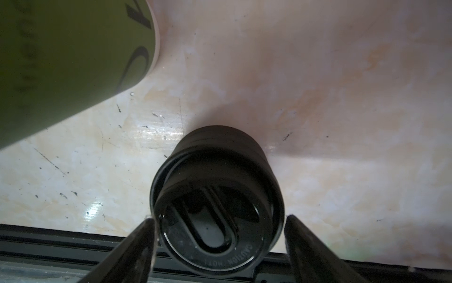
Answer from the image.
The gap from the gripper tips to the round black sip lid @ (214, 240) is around 8 mm.
